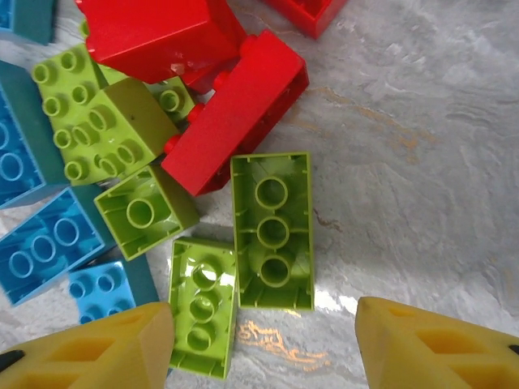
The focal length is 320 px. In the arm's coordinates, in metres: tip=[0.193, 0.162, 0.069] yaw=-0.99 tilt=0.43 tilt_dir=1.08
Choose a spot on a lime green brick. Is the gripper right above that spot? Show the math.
Lime green brick: at (271, 182)
Where the gripper would land: (282, 275)
Offset right in the picture ≈ -0.005 m
Offset up in the picture ≈ 0.038 m
Picture right, in the arm's axes = (cos(yaw), sin(yaw)) = (cos(-0.99), sin(-0.99)) = (0.549, -0.836)
Picture up, in the arm's axes = (-sin(yaw), cos(yaw)) = (0.836, 0.549)
Move = offset right * picture right + offset up * picture up = -0.005 * (0.549, -0.836) + 0.038 * (0.836, 0.549) = (0.029, 0.025) m
New position = tip + move = (0.193, 0.162) + (0.029, 0.025) = (0.222, 0.187) m
Distance to move = sqrt(0.029^2 + 0.025^2) = 0.038 m
Lined up (within 0.02 m)? 0.038 >= 0.02, so no
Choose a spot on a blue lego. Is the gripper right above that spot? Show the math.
Blue lego: at (66, 234)
Where the gripper would land: (282, 275)
Offset right in the picture ≈ -0.103 m
Offset up in the picture ≈ 0.014 m
Picture right, in the arm's axes = (cos(yaw), sin(yaw)) = (cos(-0.99), sin(-0.99)) = (0.549, -0.836)
Picture up, in the arm's axes = (-sin(yaw), cos(yaw)) = (0.836, 0.549)
Move = offset right * picture right + offset up * picture up = -0.103 * (0.549, -0.836) + 0.014 * (0.836, 0.549) = (-0.045, 0.094) m
New position = tip + move = (0.193, 0.162) + (-0.045, 0.094) = (0.148, 0.256) m
Distance to move = sqrt((-0.045)^2 + 0.094^2) = 0.104 m
Lined up (within 0.02 m)? 0.104 >= 0.02, so no
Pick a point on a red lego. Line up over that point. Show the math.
Red lego: at (255, 95)
Where the gripper would land: (282, 275)
Offset right in the picture ≈ -0.007 m
Offset up in the picture ≈ 0.069 m
Picture right, in the arm's axes = (cos(yaw), sin(yaw)) = (cos(-0.99), sin(-0.99)) = (0.549, -0.836)
Picture up, in the arm's axes = (-sin(yaw), cos(yaw)) = (0.836, 0.549)
Move = offset right * picture right + offset up * picture up = -0.007 * (0.549, -0.836) + 0.069 * (0.836, 0.549) = (0.054, 0.044) m
New position = tip + move = (0.193, 0.162) + (0.054, 0.044) = (0.247, 0.206) m
Distance to move = sqrt(0.054^2 + 0.044^2) = 0.070 m
Lined up already (within 0.02 m)? 0.070 >= 0.02, so no
